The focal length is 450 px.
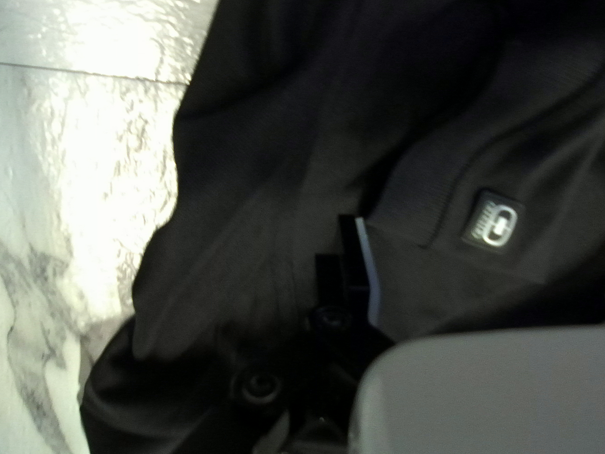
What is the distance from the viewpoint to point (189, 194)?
0.602 ft

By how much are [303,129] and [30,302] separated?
157mm

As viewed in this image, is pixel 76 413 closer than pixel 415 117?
No

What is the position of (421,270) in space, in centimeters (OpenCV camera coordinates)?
(5.4, 2.0, 20.5)

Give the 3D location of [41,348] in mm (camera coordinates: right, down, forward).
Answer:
(-133, 62, 228)

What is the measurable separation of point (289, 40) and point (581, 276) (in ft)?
0.546

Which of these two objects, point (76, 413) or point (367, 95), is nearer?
point (367, 95)

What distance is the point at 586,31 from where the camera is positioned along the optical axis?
129 mm

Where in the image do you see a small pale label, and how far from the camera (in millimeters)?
(495, 220), 184 millimeters

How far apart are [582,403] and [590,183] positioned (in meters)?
0.153

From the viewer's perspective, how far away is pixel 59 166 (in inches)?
7.34

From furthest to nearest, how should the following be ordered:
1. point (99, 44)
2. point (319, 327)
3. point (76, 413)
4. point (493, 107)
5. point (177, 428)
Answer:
point (76, 413) > point (177, 428) > point (99, 44) > point (493, 107) > point (319, 327)

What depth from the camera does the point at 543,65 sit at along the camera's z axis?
13.2 centimetres

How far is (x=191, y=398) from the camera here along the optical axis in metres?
0.223

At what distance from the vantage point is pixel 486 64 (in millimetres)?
142

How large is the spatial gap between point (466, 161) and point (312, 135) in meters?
0.058

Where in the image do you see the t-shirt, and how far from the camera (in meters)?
(245, 202), 0.185 meters

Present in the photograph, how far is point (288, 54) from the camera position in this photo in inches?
6.23

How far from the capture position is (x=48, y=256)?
20.5cm
